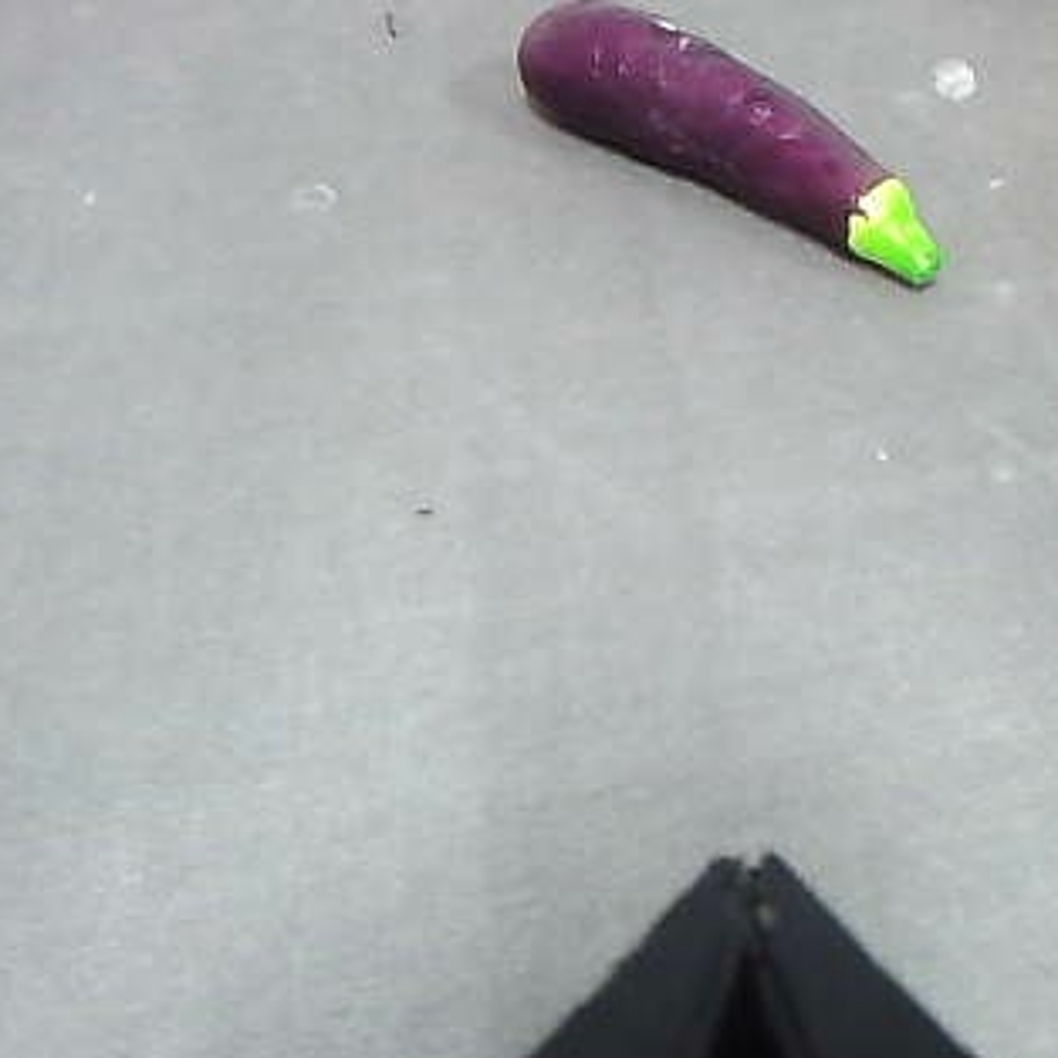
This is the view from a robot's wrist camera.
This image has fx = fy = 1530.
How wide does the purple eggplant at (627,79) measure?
3.7 cm, roughly.
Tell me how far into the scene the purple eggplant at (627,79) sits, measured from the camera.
Approximately 50.7 cm.
